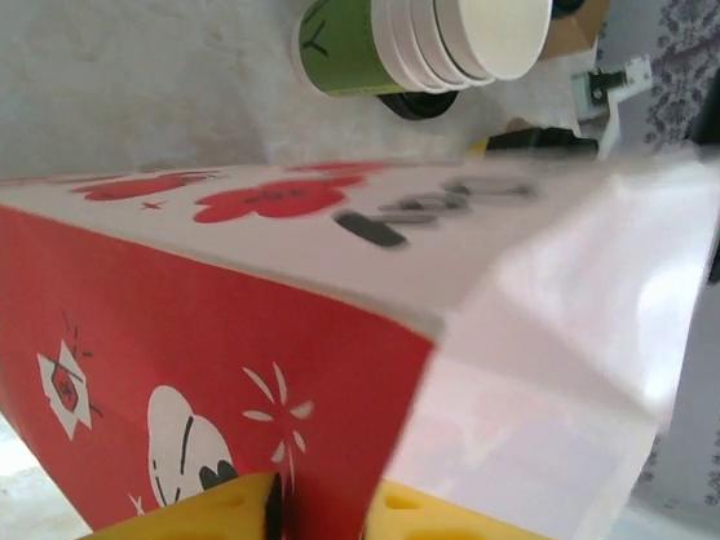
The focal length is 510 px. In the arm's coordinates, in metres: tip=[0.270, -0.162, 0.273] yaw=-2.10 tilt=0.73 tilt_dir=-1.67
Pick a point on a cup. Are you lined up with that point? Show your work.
Cup: at (494, 38)
Where the gripper would land, going straight down: (29, 311)
Offset right in the image ~ 0.201 m
Offset up in the image ~ 0.149 m
Image right, in the arm's axes = (cos(yaw), sin(yaw)) = (cos(-2.10), sin(-2.10)) = (-0.505, -0.863)
Image up, in the arm's axes = (-sin(yaw), cos(yaw)) = (0.863, -0.505)
Move = offset right * image right + offset up * image up = 0.201 * (-0.505, -0.863) + 0.149 * (0.863, -0.505) = (0.027, -0.249) m
New position = tip + move = (0.270, -0.162) + (0.027, -0.249) = (0.297, -0.411) m
Distance to move = sqrt(0.027**2 + (-0.249)**2) = 0.250 m
Lined up (within 0.02 m)? 0.250 >= 0.02, so no
